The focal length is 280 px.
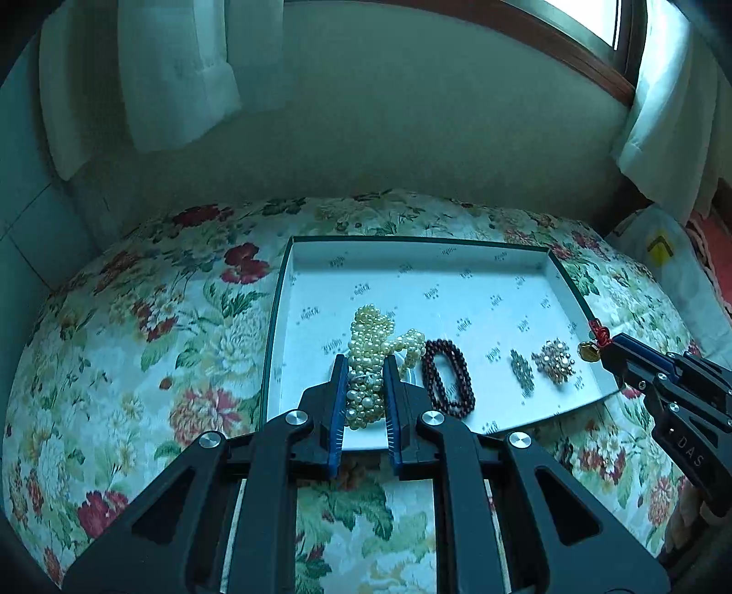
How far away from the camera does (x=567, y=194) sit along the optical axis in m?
0.537

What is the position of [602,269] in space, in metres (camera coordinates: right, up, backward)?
(0.412, 0.044, -0.361)

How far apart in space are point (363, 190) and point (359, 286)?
26.5cm

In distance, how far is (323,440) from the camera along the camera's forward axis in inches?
2.75

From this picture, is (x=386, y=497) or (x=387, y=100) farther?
(x=387, y=100)

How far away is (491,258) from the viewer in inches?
12.64

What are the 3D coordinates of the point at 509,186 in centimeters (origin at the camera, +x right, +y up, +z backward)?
(30.8, 23.2, -51.6)

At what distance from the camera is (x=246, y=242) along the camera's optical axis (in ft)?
1.174

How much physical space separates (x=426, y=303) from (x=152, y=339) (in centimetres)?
28.6

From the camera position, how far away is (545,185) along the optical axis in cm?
51.8

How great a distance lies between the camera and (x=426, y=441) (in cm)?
6.9

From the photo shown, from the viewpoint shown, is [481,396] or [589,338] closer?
[481,396]

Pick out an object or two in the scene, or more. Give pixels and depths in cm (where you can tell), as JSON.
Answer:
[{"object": "floral cloth", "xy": [137, 366], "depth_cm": 20.1}, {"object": "white tray", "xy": [411, 240], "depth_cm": 29.9}, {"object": "dark red bead string", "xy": [446, 384]}, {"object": "yellow pendant", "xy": [588, 352]}]

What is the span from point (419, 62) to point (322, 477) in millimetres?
515

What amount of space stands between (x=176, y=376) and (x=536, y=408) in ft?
1.062

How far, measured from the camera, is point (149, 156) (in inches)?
14.03

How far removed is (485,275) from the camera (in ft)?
1.036

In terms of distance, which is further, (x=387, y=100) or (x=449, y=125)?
(x=449, y=125)
